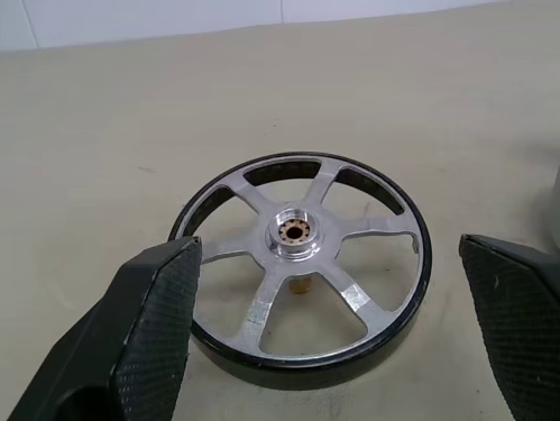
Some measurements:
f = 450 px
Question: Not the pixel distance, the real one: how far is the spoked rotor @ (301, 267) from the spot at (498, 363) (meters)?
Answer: 0.059 meters

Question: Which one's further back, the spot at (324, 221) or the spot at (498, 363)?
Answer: the spot at (324, 221)

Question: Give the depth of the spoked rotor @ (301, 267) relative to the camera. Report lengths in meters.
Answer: 0.130 meters

